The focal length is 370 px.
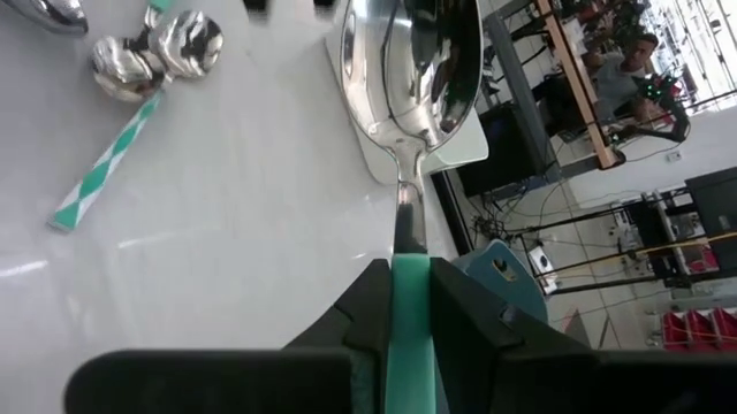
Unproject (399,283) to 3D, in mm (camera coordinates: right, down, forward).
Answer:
(7, 18, 93)

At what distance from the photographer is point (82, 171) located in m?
0.197

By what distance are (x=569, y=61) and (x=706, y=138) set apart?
6.348 feet

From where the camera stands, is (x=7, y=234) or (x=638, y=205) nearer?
(x=7, y=234)

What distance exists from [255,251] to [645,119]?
2.959 metres

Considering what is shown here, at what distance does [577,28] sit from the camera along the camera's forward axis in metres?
2.609

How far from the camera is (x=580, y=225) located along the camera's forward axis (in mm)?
3575

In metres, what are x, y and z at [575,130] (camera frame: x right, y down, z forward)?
(1.376, -0.527, 2.493)

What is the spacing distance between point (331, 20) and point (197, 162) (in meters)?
0.252

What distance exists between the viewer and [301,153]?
0.326 metres

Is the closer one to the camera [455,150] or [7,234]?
[7,234]

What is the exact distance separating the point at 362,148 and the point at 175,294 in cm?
23.0

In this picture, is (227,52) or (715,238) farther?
(715,238)

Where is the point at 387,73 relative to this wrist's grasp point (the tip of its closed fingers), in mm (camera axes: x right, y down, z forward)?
(-5, -58, 0)

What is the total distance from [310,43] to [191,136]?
0.185 metres

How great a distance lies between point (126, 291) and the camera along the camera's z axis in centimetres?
19.7

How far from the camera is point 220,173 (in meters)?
0.261

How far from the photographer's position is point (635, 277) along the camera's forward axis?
2.625 m

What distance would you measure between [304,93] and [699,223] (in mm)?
2695

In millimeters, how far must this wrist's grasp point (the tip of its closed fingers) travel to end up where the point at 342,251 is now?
225

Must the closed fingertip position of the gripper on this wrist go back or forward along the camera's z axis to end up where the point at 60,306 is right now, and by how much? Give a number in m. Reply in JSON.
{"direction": "forward", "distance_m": 0.066}

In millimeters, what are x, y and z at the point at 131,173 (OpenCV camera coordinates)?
(-139, -21, 216)

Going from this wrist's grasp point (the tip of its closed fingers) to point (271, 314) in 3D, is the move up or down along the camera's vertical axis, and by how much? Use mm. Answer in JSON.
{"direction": "down", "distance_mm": 55}

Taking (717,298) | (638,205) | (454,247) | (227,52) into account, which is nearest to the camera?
(227,52)

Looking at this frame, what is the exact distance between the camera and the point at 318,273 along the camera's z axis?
0.303 m

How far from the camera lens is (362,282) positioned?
3.45 inches

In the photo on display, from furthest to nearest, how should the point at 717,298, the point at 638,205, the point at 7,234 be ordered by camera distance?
the point at 717,298 → the point at 638,205 → the point at 7,234
